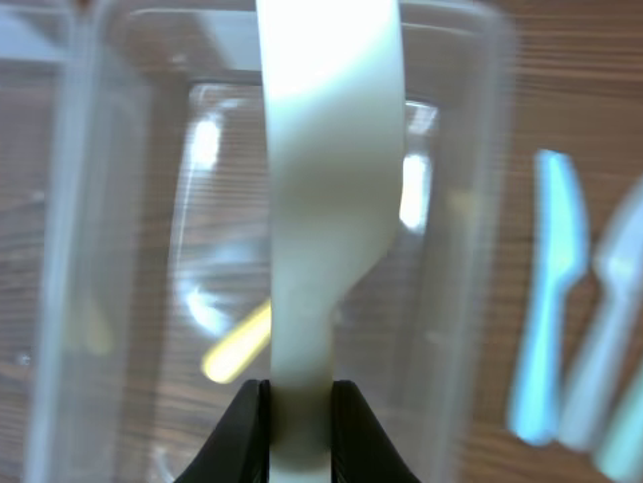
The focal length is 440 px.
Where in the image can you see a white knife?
(322, 201)

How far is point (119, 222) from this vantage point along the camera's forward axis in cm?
29.8

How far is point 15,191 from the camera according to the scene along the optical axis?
12.02 inches

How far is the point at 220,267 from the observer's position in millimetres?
291

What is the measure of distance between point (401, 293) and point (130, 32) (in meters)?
0.211

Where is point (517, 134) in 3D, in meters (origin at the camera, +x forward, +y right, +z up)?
(0.272, 0.120, 0.066)

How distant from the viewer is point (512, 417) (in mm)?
274

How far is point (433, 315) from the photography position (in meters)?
0.278

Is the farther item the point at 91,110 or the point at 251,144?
the point at 251,144

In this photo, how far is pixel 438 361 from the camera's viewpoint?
278 millimetres

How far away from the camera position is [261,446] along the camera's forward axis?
7.2cm

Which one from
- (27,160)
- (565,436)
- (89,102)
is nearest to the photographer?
(89,102)

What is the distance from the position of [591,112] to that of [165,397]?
33.0cm

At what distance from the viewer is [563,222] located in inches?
10.57

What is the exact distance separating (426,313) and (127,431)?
222 mm

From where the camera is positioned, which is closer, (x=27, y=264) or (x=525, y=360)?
(x=525, y=360)

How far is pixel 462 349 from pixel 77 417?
27.3 centimetres

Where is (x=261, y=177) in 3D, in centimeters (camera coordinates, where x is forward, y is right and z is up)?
(28.7, -4.0, 4.2)
